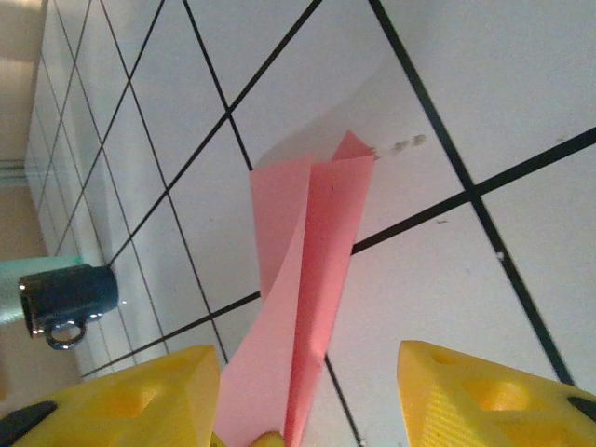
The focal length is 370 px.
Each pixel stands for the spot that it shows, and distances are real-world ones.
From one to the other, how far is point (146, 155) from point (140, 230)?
7.3 centimetres

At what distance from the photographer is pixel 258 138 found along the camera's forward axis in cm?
19.4

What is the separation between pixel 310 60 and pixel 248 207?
86 mm

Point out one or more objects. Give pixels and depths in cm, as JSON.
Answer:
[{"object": "mug", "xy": [70, 299], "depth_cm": 36.3}]

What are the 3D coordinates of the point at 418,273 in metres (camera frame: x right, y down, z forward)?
(0.046, 0.018, 0.140)

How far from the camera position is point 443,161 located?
12.7cm

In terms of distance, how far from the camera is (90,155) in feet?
1.29

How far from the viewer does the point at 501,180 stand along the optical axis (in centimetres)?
11.5

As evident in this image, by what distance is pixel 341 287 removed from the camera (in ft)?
0.56

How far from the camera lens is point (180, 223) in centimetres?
27.2

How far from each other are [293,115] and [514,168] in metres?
0.10

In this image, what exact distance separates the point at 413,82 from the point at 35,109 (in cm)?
61.6

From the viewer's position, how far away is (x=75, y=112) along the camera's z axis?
40.9cm

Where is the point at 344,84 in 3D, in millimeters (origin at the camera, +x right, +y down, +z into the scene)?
(19, -59, 150)

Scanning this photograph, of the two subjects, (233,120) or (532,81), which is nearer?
(532,81)

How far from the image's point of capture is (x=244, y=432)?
0.18 meters

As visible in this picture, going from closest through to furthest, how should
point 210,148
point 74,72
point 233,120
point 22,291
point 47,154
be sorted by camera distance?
1. point 233,120
2. point 210,148
3. point 22,291
4. point 74,72
5. point 47,154

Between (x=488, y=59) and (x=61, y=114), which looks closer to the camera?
(x=488, y=59)
